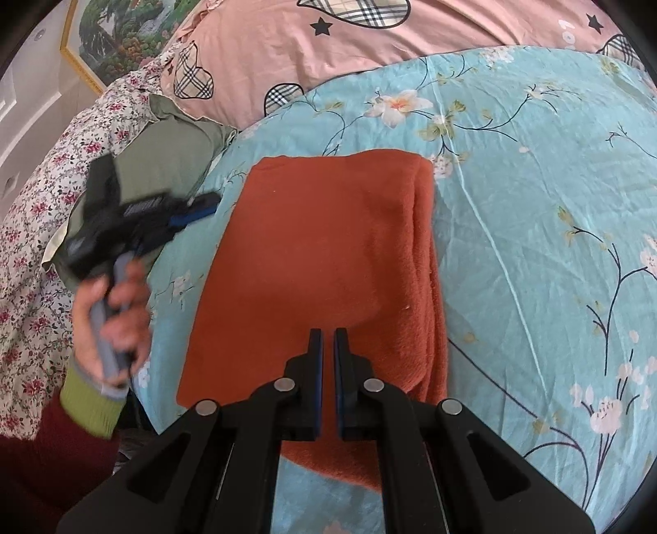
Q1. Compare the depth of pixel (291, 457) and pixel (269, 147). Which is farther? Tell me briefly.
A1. The farther one is pixel (269, 147).

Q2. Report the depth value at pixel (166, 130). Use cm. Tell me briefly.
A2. That's 55.2 centimetres.

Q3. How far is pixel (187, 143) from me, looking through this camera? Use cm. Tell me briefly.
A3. About 56.3 centimetres.

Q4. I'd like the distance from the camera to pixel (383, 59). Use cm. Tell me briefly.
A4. I'd estimate 36.1 centimetres.

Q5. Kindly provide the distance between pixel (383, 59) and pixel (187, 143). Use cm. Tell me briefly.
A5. The distance is about 54.0 centimetres.

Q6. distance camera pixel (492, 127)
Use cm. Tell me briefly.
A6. Roughly 21.0 centimetres from the viewpoint.

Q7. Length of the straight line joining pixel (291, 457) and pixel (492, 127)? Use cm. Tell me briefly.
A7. Around 36.4 centimetres, point to point.

